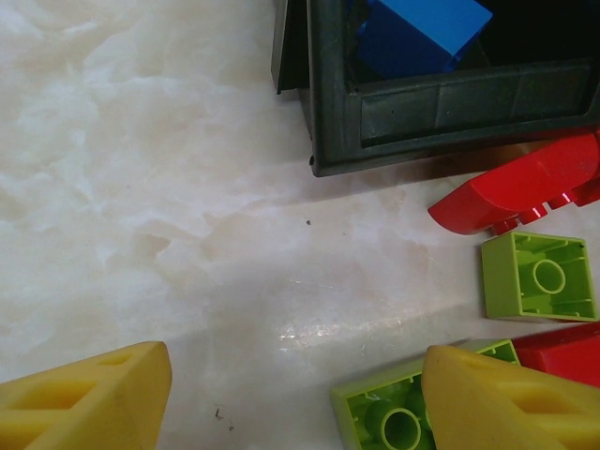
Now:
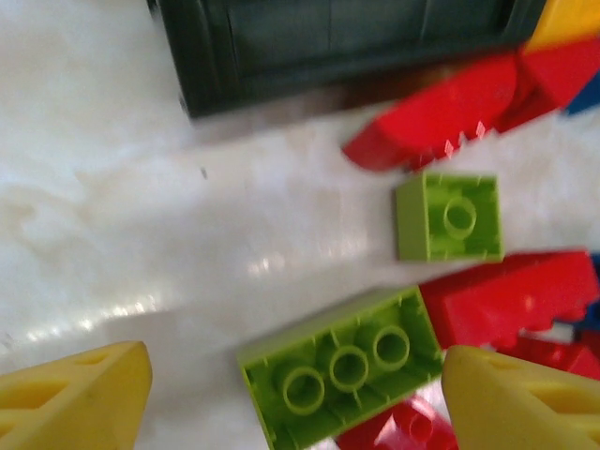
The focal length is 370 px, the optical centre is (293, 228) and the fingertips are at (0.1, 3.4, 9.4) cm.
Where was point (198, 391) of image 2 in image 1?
[293, 422]
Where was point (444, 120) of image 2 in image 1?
[531, 188]
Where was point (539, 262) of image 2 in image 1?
out of view
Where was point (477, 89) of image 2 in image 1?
[560, 163]
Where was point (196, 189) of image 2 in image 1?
[301, 235]
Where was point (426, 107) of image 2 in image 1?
[513, 175]
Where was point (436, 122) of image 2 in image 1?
[523, 189]
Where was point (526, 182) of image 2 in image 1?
out of view
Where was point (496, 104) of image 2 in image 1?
[580, 176]
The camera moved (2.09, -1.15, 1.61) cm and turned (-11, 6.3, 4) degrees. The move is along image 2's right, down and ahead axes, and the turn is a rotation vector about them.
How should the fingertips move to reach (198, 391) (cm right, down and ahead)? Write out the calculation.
Match in image 1: (293, 422)
Lens distortion: small
Corrected for the turn = (293, 422) rotated by (11, -6.3, -4) degrees = (264, 340)
Shift in x = 264 − 198 = 66 px
Pixels from centre = 264 − 293 = -29 px
Depth = (focal length × move right − pixels from centre × move ahead) ÷ shift = (370 × 2.09 − (-29) × 1.61) ÷ 66 = (773.3 − (-46.69)) ÷ 66 = 819.99 ÷ 66 = 12.4 cm
Right of the camera = (x − centre x) × depth ÷ focal length = (198 − 293) × 12.4 ÷ 370 = -3.2 cm
Down from the camera = (y − centre y) × depth ÷ focal length = (391 − 228) × 12.4 ÷ 370 = 5.5 cm
From the fingertips = (right, down, depth) − fingertips = (-3.2, 5.5, 12.4) − (0.1, 3.4, 9.4) = (-3.3, 2.1, 3.0) cm
Between the fingers? no
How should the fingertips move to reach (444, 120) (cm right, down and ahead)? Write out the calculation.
Match in image 1: (531, 188)
Lens distortion: small
Corrected for the turn = (531, 188) rotated by (11, -6.3, -4) degrees = (480, 103)
Shift in x = 480 − 444 = 36 px
Pixels from centre = 480 − 293 = 187 px
Depth = (focal length × move right − pixels from centre × move ahead) ÷ shift = (370 × 2.09 − 187 × 1.61) ÷ 36 = (773.3 − 301.07) ÷ 36 = 472.23 ÷ 36 = 13.1 cm
Right of the camera = (x − centre x) × depth ÷ focal length = (444 − 293) × 13.1 ÷ 370 = 5.3 cm
Down from the camera = (y − centre y) × depth ÷ focal length = (120 − 228) × 13.1 ÷ 370 = -3.8 cm
From the fingertips = (right, down, depth) − fingertips = (5.3, -3.8, 13.1) − (0.1, 3.4, 9.4) = (5.2, -7.2, 3.7) cm
Between the fingers? no
